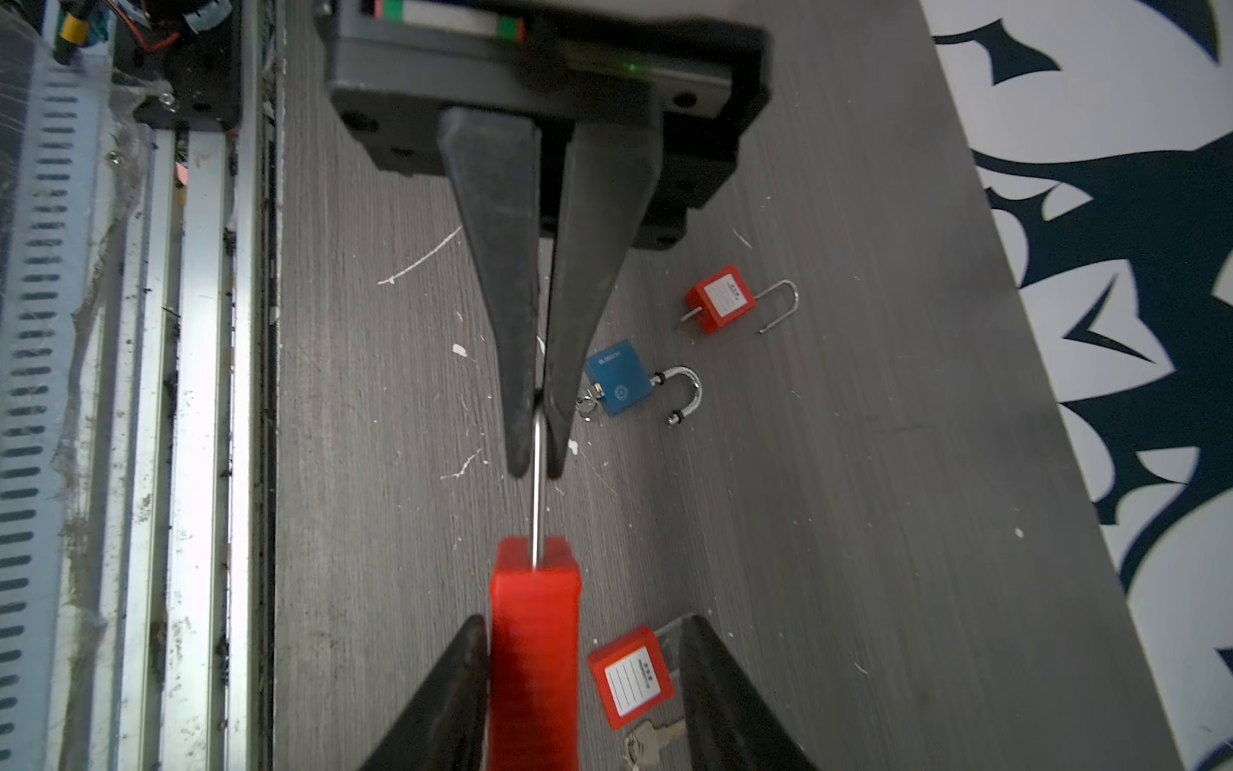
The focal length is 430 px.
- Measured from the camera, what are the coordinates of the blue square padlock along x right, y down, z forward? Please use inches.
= [0.7, -0.6, 12.8]
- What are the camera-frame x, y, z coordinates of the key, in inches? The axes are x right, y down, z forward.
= [1.6, 8.6, 11.2]
